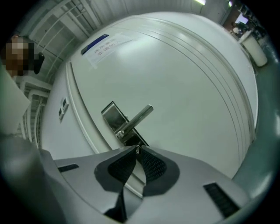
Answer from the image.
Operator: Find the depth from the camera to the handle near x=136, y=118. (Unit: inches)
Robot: 6.7
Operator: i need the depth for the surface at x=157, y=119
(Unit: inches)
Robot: 8.9
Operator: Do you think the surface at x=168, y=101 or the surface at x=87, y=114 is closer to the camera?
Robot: surface at x=168, y=101
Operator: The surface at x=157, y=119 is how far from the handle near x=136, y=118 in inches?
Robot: 3.5
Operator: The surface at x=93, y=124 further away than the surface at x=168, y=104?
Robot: Yes
